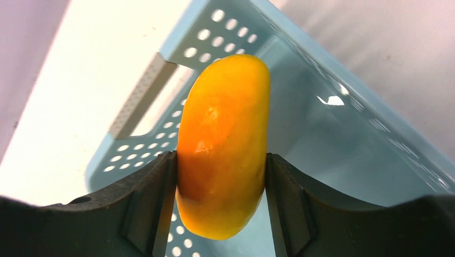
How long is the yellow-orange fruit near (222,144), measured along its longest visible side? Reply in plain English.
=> It's about 4.2 inches long.
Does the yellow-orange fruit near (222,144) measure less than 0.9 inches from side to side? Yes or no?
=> No
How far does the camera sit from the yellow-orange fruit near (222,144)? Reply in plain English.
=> I'd say 4.7 inches.
